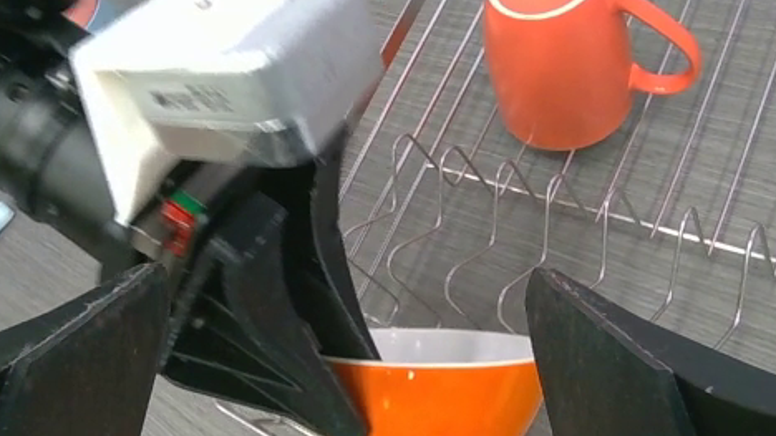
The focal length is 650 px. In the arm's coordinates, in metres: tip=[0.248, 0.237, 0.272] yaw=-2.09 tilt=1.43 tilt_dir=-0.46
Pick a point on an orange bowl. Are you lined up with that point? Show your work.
Orange bowl: at (450, 398)
Going straight down, the gripper lands at: (456, 395)
Gap right in the picture ≈ -0.003 m
Gap up in the picture ≈ -0.001 m
Picture right, in the arm's axes = (cos(yaw), sin(yaw)) = (cos(-2.09), sin(-2.09)) = (-0.496, -0.868)
Picture up, in the arm's axes = (-sin(yaw), cos(yaw)) = (0.868, -0.496)
Move = gap right × picture right + gap up × picture up = -0.003 × (-0.496, -0.868) + (-0.001) × (0.868, -0.496) = (0.001, 0.003) m
Target = tip + move = (0.248, 0.237) + (0.001, 0.003) = (0.249, 0.240) m
Length of the move = √(0.001² + 0.003²) = 0.003 m
Lined up (within 0.02 m)? 0.003 < 0.02, so yes
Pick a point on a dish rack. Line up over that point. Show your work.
Dish rack: at (723, 216)
Going straight down, the gripper lands at: (456, 395)
Gap right in the picture ≈ 0.128 m
Gap up in the picture ≈ 0.125 m
Picture right, in the arm's axes = (cos(yaw), sin(yaw)) = (cos(-2.09), sin(-2.09)) = (-0.496, -0.868)
Picture up, in the arm's axes = (-sin(yaw), cos(yaw)) = (0.868, -0.496)
Move = gap right × picture right + gap up × picture up = 0.128 × (-0.496, -0.868) + 0.125 × (0.868, -0.496) = (0.045, -0.173) m
Target = tip + move = (0.248, 0.237) + (0.045, -0.173) = (0.293, 0.064) m
Length of the move = √(0.045² + (-0.173)²) = 0.179 m
Already lined up (within 0.02 m)? 0.179 ≥ 0.02, so no
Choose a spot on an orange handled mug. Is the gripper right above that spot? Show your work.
Orange handled mug: at (564, 75)
Going straight down, the gripper lands at: (456, 395)
Gap right in the picture ≈ 0.058 m
Gap up in the picture ≈ 0.174 m
Picture right, in the arm's axes = (cos(yaw), sin(yaw)) = (cos(-2.09), sin(-2.09)) = (-0.496, -0.868)
Picture up, in the arm's axes = (-sin(yaw), cos(yaw)) = (0.868, -0.496)
Move = gap right × picture right + gap up × picture up = 0.058 × (-0.496, -0.868) + 0.174 × (0.868, -0.496) = (0.122, -0.137) m
Target = tip + move = (0.248, 0.237) + (0.122, -0.137) = (0.370, 0.100) m
Length of the move = √(0.122² + (-0.137)²) = 0.183 m
Lined up (within 0.02 m)? 0.183 ≥ 0.02, so no
